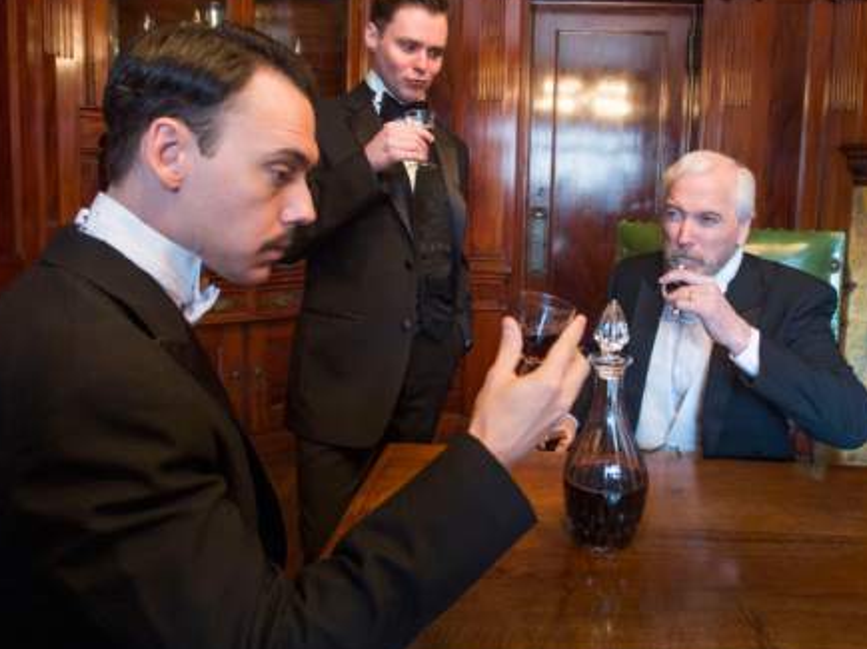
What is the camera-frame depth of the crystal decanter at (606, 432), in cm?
119.2
